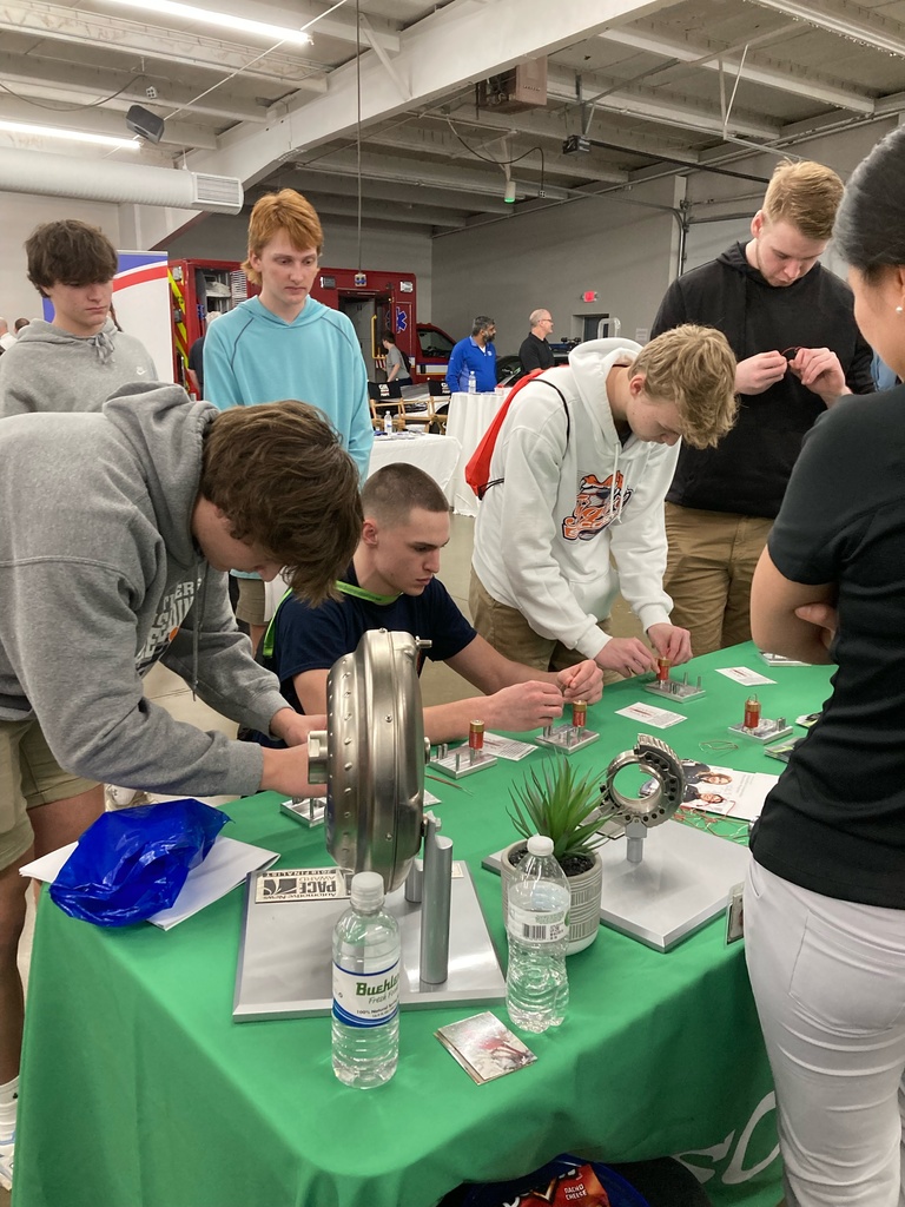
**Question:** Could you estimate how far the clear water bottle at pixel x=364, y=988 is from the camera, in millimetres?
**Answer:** About 1088 millimetres

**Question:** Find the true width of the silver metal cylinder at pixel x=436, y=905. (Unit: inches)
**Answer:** About 1.1 inches

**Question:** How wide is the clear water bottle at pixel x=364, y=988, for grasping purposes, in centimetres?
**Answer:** About 6.0 centimetres

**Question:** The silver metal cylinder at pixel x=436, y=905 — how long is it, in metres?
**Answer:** About 0.170 metres

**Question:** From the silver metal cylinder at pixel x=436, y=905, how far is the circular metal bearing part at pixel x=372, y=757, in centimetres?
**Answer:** About 21.9 centimetres

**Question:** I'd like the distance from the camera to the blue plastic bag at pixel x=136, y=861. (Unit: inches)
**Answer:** About 53.0 inches

